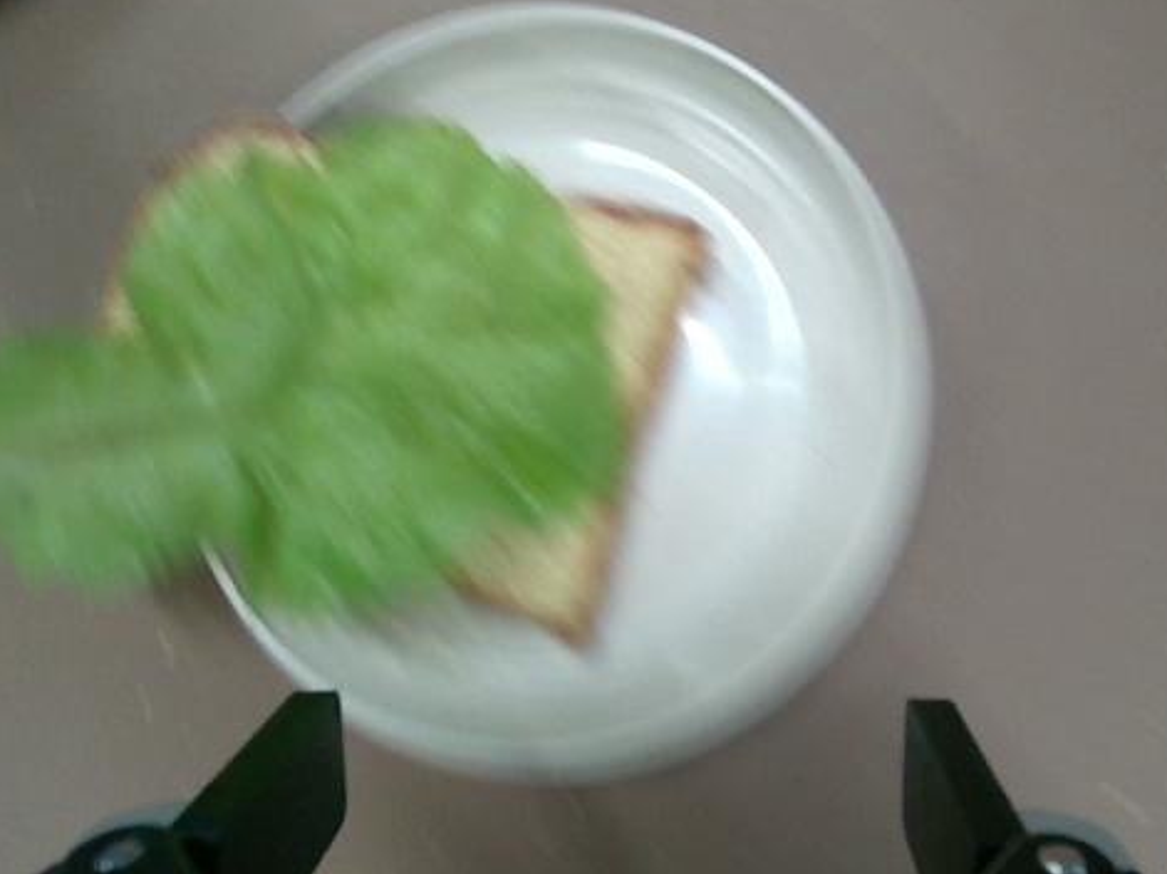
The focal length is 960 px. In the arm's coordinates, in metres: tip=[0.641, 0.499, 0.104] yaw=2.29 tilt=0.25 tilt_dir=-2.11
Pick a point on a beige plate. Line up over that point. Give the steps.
Beige plate: pixel (813, 417)
Where the gripper would land: (677, 637)
Gap right in the image ≈ 0.037 m
Gap up in the image ≈ 0.058 m
Image right, in the arm's axes = (cos(yaw), sin(yaw)) = (cos(2.29), sin(2.29)) = (-0.659, 0.752)
Image up, in the arm's axes = (-sin(yaw), cos(yaw)) = (-0.752, -0.659)
Move = gap right * image right + gap up * image up = 0.037 * (-0.659, 0.752) + 0.058 * (-0.752, -0.659) = (-0.068, -0.010) m
Target = tip + move = (0.641, 0.499) + (-0.068, -0.010) = (0.573, 0.489) m
Distance to move = sqrt((-0.068)^2 + (-0.010)^2) = 0.069 m
Lined up before the move (within 0.02 m)? 0.069 >= 0.02, so no
